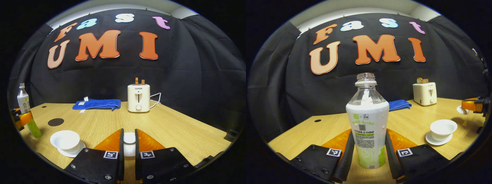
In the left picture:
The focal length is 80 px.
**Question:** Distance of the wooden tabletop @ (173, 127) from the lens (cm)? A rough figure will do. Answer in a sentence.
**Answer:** In camera coordinates, the wooden tabletop @ (173, 127) has a depth of 24 centimetres.

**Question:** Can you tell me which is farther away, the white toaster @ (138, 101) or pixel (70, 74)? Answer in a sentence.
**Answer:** Between the white toaster @ (138, 101) and pixel (70, 74), the greater distance from the camera belongs to pixel (70, 74).

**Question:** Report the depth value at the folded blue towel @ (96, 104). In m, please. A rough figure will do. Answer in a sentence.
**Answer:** Along the camera's viewing axis, the folded blue towel @ (96, 104) is 0.56 metres out.

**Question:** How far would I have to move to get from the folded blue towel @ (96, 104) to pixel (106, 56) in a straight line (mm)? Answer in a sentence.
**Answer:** Measured point to point, the folded blue towel @ (96, 104) and pixel (106, 56) are 423 millimetres apart.

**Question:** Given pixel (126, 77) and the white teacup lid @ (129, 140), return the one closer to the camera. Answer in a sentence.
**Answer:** When pixel (126, 77) and the white teacup lid @ (129, 140) are compared by distance to the camera, the closer is the white teacup lid @ (129, 140).

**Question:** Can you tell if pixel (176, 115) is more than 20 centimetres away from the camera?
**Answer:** yes

